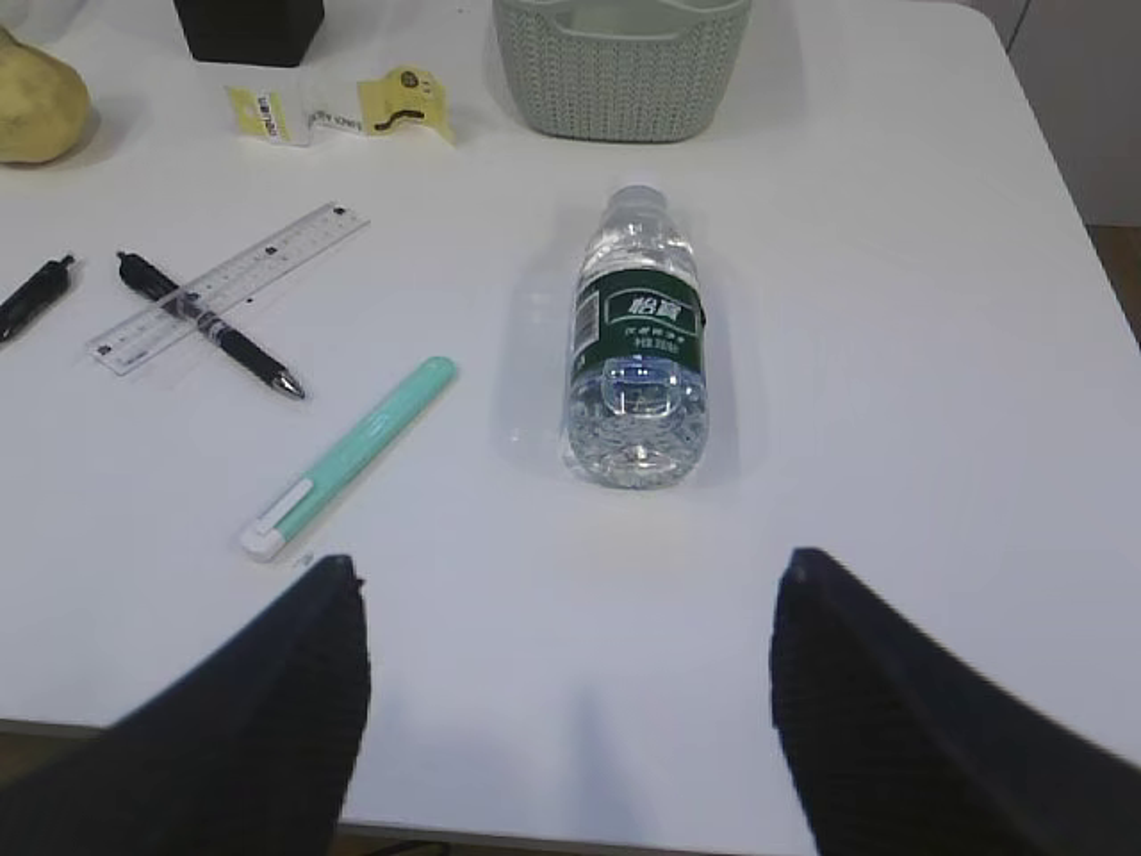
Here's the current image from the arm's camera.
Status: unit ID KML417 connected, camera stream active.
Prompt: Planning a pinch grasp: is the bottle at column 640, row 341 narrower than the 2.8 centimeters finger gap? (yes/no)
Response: No.

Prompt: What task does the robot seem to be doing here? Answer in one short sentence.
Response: It seems to be getting ready to pick something up from the white table.

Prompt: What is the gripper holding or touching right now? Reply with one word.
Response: Nothing

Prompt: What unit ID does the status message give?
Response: KML417

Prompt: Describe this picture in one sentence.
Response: Two dark gripper fingers reach over a white table with a clear water bottle with a green label, a teal and white stick-shaped tool, pens, a clear ruler, a yellow and white wrapper and a grey-green basket.

